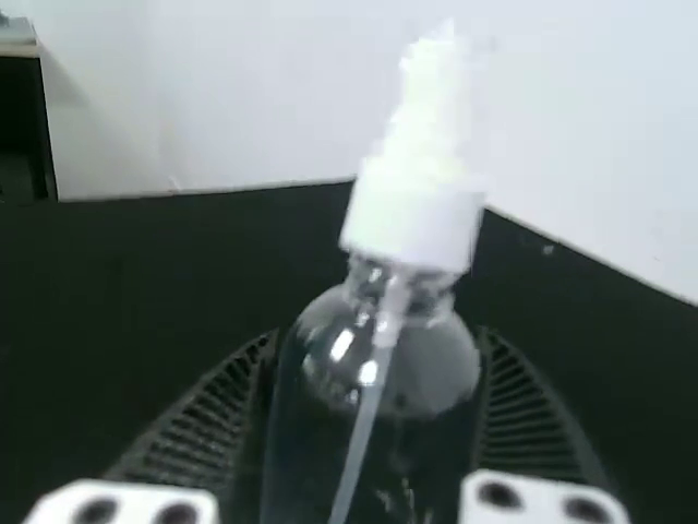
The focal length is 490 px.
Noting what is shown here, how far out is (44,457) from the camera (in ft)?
0.530

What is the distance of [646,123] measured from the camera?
33.6 cm

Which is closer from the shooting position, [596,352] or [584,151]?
[596,352]

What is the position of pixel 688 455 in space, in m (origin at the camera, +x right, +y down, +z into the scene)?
(0.145, 0.083, 0.206)

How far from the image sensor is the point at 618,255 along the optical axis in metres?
0.369

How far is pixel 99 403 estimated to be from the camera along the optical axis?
18.3 cm

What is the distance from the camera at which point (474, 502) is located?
73mm

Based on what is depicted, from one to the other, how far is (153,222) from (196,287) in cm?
7.4

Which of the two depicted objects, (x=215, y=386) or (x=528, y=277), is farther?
(x=528, y=277)

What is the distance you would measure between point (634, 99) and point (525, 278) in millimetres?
146

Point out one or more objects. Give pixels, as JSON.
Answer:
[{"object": "white wall", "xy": [196, 97]}]

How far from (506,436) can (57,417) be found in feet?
0.519

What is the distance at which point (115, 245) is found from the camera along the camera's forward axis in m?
0.276

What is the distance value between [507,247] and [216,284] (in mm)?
208

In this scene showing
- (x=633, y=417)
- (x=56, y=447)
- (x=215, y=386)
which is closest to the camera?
(x=215, y=386)

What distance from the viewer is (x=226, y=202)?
0.341m

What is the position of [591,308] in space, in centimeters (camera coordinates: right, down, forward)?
(14.9, 3.1, 29.7)

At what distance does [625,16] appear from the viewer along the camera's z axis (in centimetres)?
31.7
